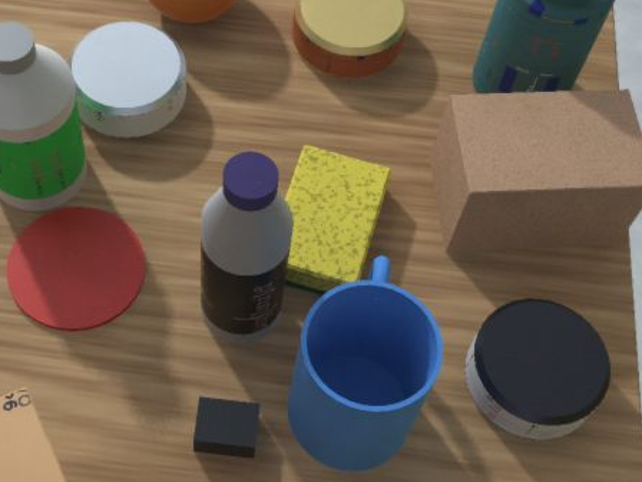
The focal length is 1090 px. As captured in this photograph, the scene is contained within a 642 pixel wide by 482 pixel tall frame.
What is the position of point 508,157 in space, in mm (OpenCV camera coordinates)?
(119, -54, 706)

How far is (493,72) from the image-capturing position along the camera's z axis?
78.7cm

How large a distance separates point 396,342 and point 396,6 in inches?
10.95

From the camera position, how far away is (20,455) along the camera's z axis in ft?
1.605

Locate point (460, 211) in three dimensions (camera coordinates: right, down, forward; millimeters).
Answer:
(90, -19, 714)

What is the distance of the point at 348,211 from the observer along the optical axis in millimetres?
735

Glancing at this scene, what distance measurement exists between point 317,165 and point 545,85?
0.170 metres

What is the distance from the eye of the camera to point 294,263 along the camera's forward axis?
71.2cm

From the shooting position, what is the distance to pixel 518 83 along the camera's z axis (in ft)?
2.552

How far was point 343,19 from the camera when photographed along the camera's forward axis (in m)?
0.806

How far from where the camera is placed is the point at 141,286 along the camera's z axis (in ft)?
2.359

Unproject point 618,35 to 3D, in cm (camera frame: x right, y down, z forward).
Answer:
(52.4, -36.4, 197.1)

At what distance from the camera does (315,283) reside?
71.9 centimetres

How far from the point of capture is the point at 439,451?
0.687m

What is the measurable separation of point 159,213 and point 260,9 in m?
0.199
